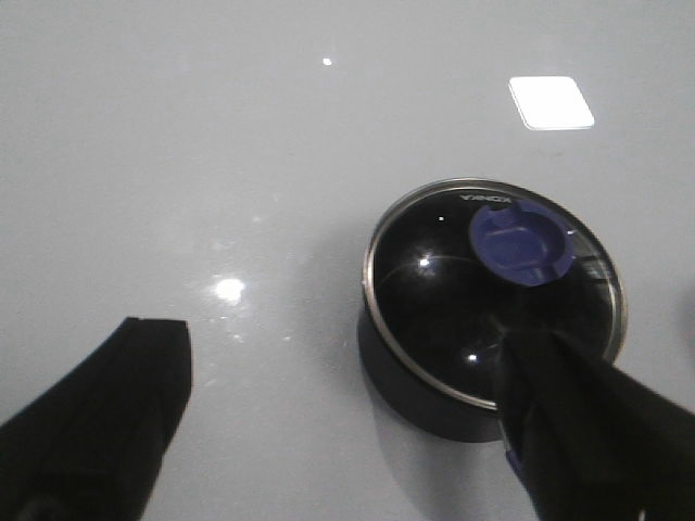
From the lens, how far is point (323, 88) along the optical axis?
0.583 metres

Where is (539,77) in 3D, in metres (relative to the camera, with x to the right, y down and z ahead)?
(0.224, -0.187, 0.630)

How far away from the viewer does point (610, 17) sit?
2.351ft

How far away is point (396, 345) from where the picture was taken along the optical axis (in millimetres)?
324

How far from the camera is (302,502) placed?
35.2 cm

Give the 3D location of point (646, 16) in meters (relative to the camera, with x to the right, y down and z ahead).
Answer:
(0.404, -0.297, 0.727)

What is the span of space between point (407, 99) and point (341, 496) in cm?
40.3

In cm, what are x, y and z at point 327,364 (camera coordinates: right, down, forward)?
(-1.6, 9.7, 40.6)

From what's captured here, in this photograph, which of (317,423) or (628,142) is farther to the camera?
(628,142)

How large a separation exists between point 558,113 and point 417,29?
0.660 ft

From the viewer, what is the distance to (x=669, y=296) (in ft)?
1.532

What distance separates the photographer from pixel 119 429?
8.9cm

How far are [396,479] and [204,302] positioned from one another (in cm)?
19.5

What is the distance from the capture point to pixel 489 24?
2.238 feet

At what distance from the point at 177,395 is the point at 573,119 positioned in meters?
0.578

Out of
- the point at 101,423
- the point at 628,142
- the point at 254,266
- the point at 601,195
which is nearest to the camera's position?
the point at 101,423

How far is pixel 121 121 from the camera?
0.527 metres

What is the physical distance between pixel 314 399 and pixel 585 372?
1.015 ft

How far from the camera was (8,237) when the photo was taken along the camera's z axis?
0.441 metres

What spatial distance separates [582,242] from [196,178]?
33.3 centimetres

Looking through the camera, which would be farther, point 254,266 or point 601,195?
point 601,195

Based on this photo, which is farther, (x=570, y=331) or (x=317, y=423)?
(x=317, y=423)

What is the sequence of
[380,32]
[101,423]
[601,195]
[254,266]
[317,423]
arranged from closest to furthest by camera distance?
[101,423]
[317,423]
[254,266]
[601,195]
[380,32]
